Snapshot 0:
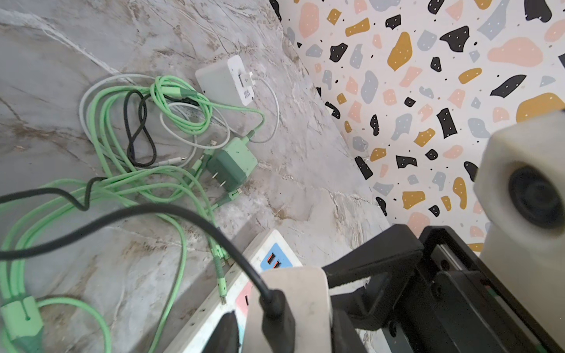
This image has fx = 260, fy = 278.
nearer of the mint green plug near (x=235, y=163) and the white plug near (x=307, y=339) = the white plug
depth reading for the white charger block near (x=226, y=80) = 29.6 centimetres
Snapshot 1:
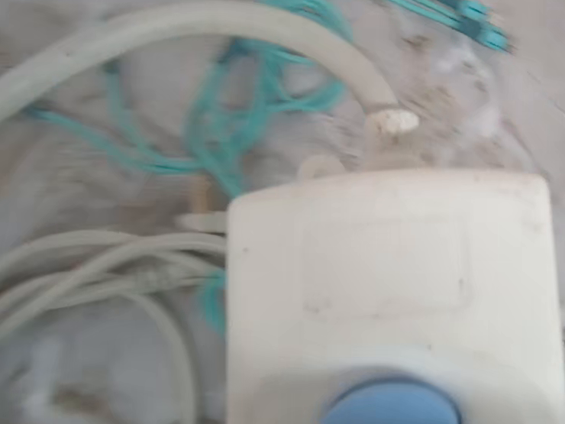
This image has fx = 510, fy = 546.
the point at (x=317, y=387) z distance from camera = 7.2 centimetres
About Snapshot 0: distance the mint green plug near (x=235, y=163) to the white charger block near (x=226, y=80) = 8.8 centimetres
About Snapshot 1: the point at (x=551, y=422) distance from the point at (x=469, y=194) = 3.2 centimetres
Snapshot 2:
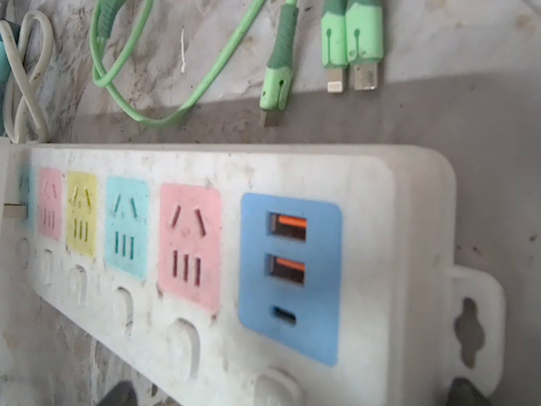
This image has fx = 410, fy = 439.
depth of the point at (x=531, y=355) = 9.1 centimetres
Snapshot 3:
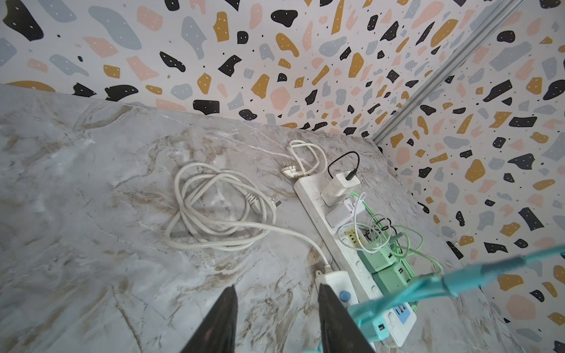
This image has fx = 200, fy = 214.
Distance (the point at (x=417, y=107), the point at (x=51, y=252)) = 92.6 centimetres
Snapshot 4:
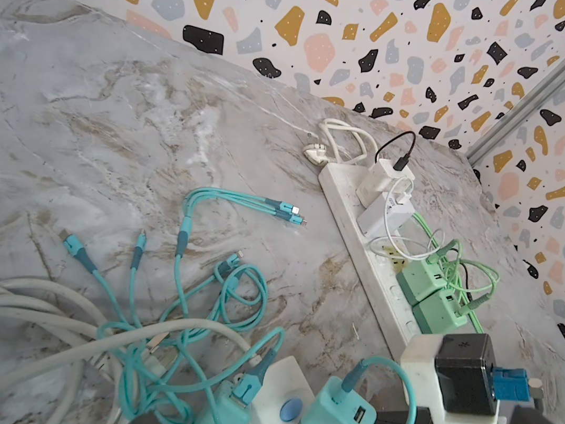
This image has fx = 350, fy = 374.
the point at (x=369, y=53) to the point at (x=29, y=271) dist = 54.2 centimetres
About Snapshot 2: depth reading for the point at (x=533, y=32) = 8.6 centimetres
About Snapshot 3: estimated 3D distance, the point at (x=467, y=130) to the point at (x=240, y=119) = 67.6 centimetres
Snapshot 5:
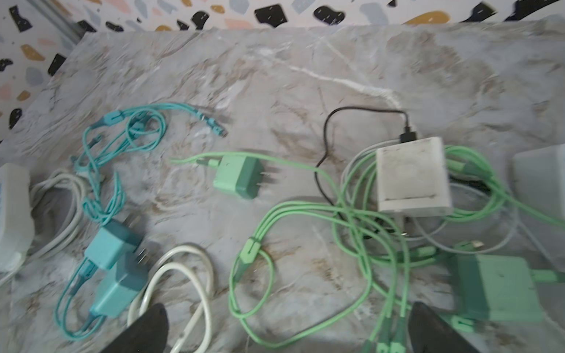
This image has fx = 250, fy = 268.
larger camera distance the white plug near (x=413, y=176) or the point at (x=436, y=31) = the point at (x=436, y=31)
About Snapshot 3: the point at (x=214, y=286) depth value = 25.3 centimetres
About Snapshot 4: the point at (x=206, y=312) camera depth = 32.2 centimetres
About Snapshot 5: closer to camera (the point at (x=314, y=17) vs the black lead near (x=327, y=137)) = the black lead near (x=327, y=137)
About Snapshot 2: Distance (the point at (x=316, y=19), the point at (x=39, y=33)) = 28.3 centimetres
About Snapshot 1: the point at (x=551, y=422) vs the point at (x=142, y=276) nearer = the point at (x=551, y=422)
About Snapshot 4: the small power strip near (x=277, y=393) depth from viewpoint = 27.6 centimetres
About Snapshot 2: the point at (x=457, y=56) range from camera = 9.7 centimetres
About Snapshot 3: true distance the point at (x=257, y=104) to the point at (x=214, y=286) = 38.1 centimetres
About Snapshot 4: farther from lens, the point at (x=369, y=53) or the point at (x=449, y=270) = the point at (x=369, y=53)
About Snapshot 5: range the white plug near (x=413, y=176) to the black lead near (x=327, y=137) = 11.3 centimetres
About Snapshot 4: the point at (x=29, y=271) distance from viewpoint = 28.6 centimetres
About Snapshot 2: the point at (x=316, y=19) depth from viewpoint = 12.8 centimetres
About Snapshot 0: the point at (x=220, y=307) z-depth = 21.9 centimetres
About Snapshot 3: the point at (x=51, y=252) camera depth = 20.3 centimetres
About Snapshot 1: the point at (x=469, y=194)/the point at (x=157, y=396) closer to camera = the point at (x=469, y=194)
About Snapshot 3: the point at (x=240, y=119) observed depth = 49.6 centimetres
